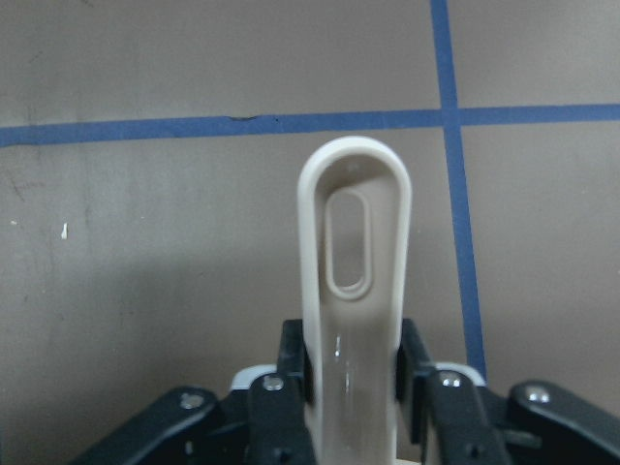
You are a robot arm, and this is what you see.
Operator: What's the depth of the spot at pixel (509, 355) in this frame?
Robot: About 23.8 centimeters from the camera.
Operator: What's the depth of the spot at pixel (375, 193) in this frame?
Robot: About 14.2 centimeters from the camera.
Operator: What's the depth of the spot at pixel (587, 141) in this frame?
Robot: About 25.2 centimeters from the camera.
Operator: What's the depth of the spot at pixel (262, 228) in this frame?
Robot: About 22.8 centimeters from the camera.
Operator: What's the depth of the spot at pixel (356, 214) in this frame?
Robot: About 23.1 centimeters from the camera.
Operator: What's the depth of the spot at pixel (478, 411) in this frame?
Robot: About 9.4 centimeters from the camera.
